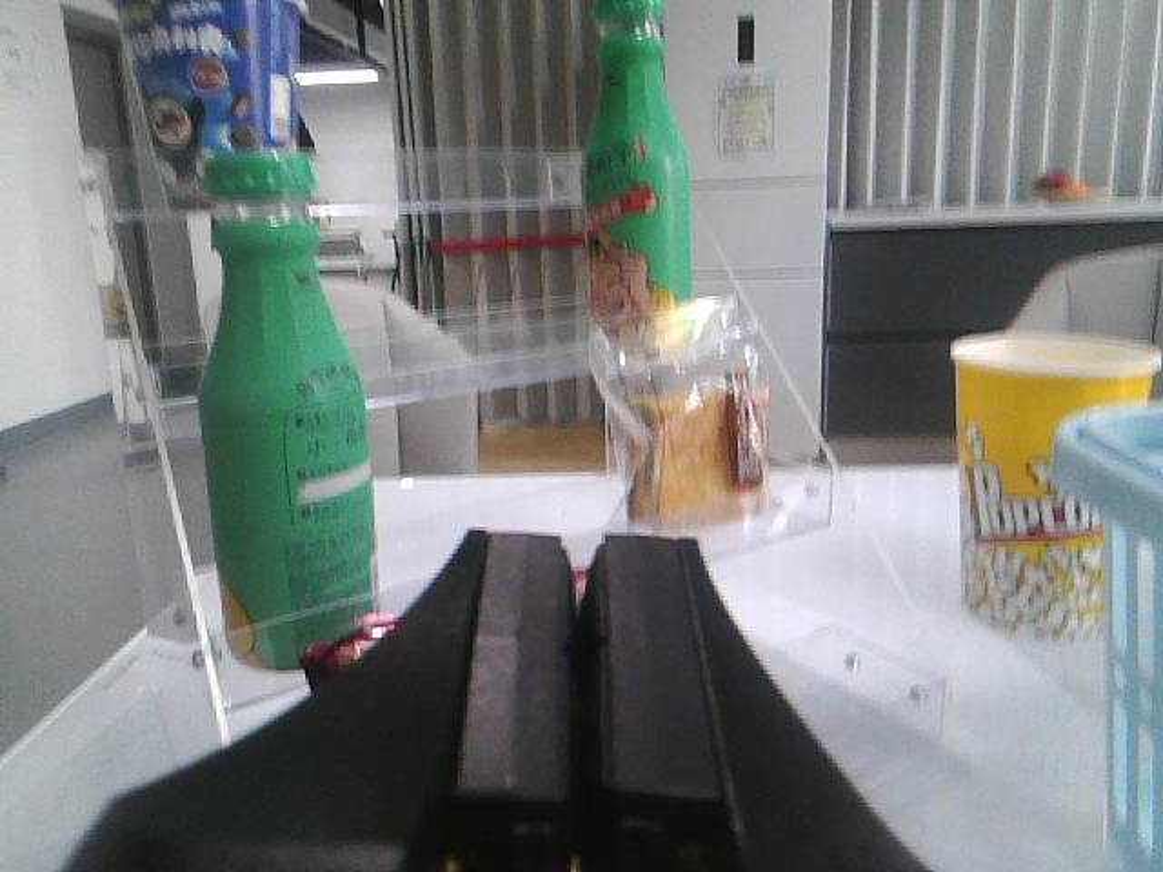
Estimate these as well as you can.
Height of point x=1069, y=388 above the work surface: 17 cm
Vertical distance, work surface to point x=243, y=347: 23 cm
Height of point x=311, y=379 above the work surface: 22 cm
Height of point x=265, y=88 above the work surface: 34 cm
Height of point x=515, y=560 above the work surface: 24 cm
